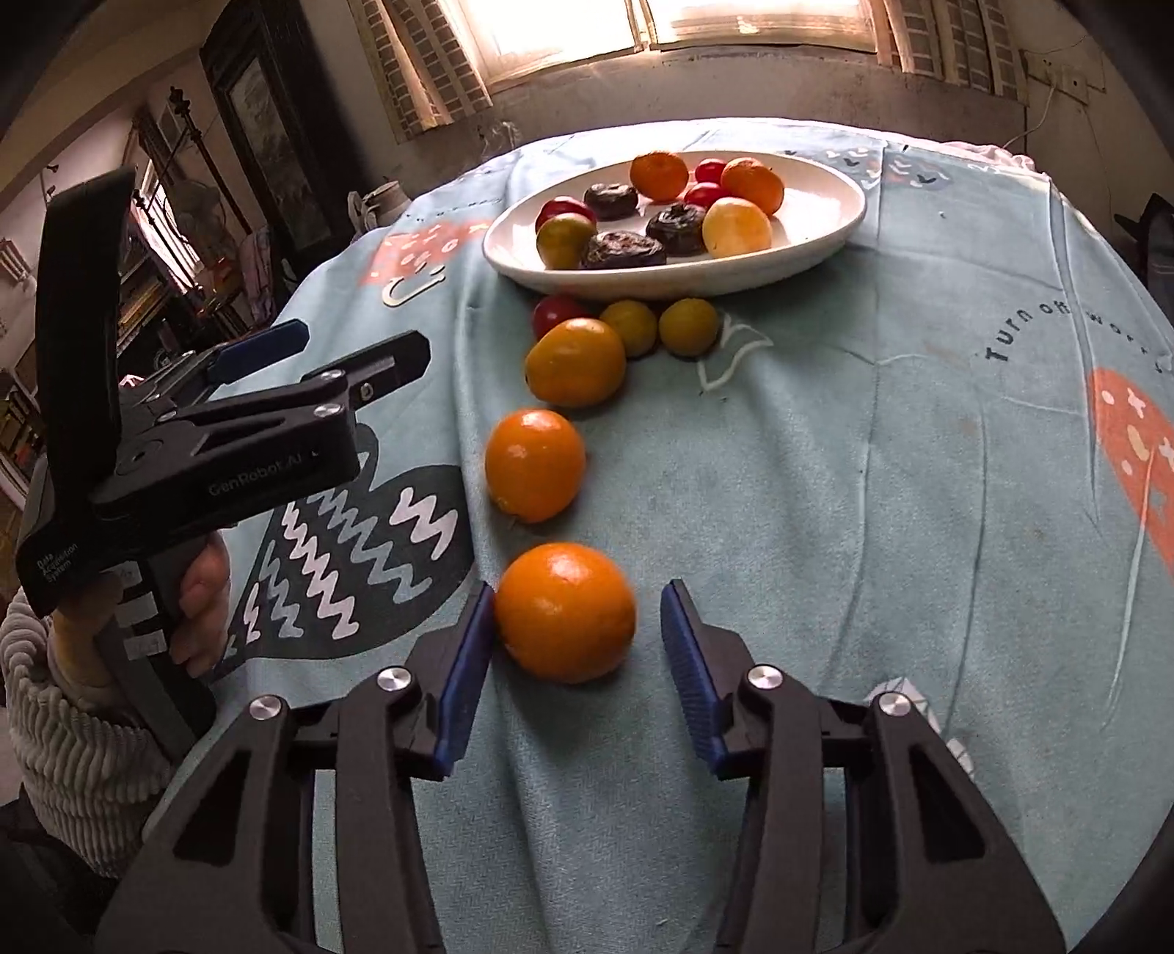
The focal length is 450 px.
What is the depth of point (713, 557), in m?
0.130
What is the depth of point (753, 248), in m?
0.199
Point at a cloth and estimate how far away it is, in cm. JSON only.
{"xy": [915, 465], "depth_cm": 12.2}
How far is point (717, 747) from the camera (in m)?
0.065
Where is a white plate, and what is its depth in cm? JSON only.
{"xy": [821, 210], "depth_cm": 23.1}
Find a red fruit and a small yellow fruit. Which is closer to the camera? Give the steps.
Red fruit: at (560, 203), depth ≈ 25.6 cm
Small yellow fruit: at (633, 319), depth ≈ 19.0 cm
Compare the depths: 19.0 < 25.6
Answer: small yellow fruit
